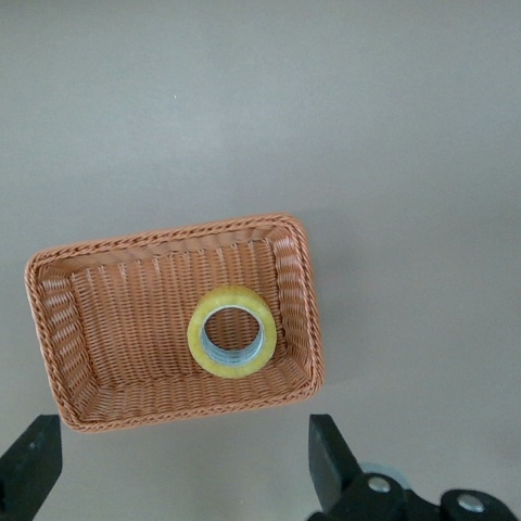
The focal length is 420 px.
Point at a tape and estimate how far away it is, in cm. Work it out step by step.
Location: (223, 363)
Endpoints: (187, 332), (276, 332)
Size in pixels = 276 - 187 = 89 px
True size: about 11.1 cm
Depth = focal length * true size / size in pixels = 420 * 11.1 / 89 = 52.4 cm
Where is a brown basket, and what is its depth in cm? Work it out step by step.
Location: (114, 301)
Endpoints: (40, 344), (315, 303)
Size in pixels = sqrt((315 - 40)^2 + (344 - 303)^2) = 278 px
True size: about 34.2 cm
Depth = focal length * true size / size in pixels = 420 * 34.2 / 278 = 51.7 cm
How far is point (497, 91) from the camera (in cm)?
53.2
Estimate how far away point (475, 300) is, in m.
0.578
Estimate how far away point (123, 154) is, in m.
0.539
